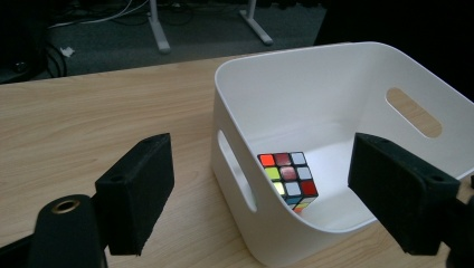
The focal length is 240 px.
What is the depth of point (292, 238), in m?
0.167
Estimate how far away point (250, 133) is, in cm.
34.7
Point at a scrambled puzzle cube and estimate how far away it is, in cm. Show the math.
Pixel: (285, 164)
Edge pixels: (279, 153), (307, 205)
Span in the image = √((307 - 279)² + (205 - 153)²) = 59 px
Physical span ≈ 6.5 cm
Depth = focal length × physical span / span in the image = 240 × 6.5 / 59 = 26.4 cm
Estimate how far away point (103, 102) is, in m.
0.372
